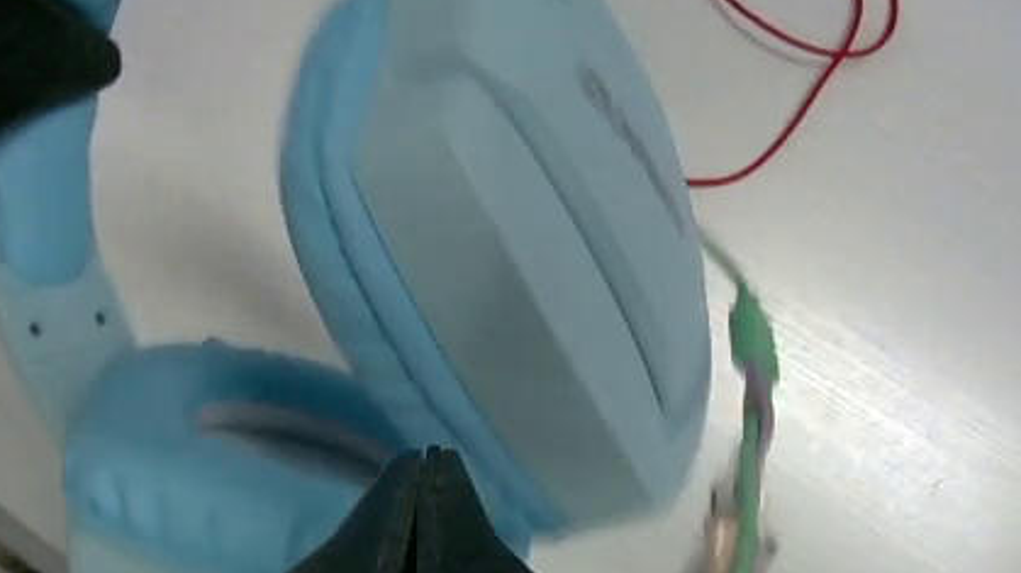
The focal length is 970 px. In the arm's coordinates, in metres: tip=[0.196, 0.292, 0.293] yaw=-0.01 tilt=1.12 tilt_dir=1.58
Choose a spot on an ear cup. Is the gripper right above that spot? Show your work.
Ear cup: pixel (203, 449)
Going straight down, the gripper lands at: (486, 547)
Gap right in the image ≈ -0.054 m
Gap up in the image ≈ 0.013 m
Image right, in the arm's axes = (cos(yaw), sin(yaw)) = (cos(-0.01), sin(-0.01)) = (1.000, -0.010)
Image up, in the arm's axes = (-sin(yaw), cos(yaw)) = (0.010, 1.000)
Move = gap right · image right + gap up · image up = -0.054 · (1.000, -0.010) + 0.013 · (0.010, 1.000) = (-0.054, 0.014) m
Goal = tip + move = (0.196, 0.292) + (-0.054, 0.014) = (0.142, 0.306) m
Length of the move = √((-0.054)² + 0.014²) = 0.056 m
Lined up (within 0.02 m)? 0.056 ≥ 0.02, so no
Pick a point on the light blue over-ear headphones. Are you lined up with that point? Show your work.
Light blue over-ear headphones: pixel (486, 201)
Going straight down, the gripper lands at: (486, 547)
Gap right in the image ≈ 0.011 m
Gap up in the image ≈ 0.045 m
Image right, in the arm's axes = (cos(yaw), sin(yaw)) = (cos(-0.01), sin(-0.01)) = (1.000, -0.010)
Image up, in the arm's axes = (-sin(yaw), cos(yaw)) = (0.010, 1.000)
Move = gap right · image right + gap up · image up = 0.011 · (1.000, -0.010) + 0.045 · (0.010, 1.000) = (0.011, 0.045) m
Goal = tip + move = (0.196, 0.292) + (0.011, 0.045) = (0.207, 0.337) m
Length of the move = √(0.011² + 0.045²) = 0.046 m
Lined up (within 0.02 m)? 0.046 ≥ 0.02, so no
